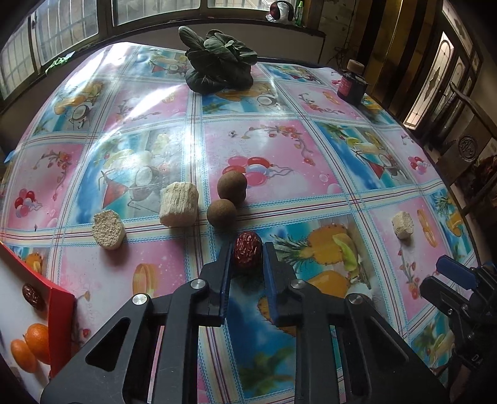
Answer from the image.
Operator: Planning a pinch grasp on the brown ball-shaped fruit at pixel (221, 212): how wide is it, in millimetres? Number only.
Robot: 20
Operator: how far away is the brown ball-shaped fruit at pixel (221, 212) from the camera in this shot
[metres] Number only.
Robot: 0.129
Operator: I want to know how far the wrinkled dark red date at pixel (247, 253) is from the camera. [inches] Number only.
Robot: 4.6
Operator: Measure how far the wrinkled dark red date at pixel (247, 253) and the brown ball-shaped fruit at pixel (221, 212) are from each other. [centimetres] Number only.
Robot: 3.3
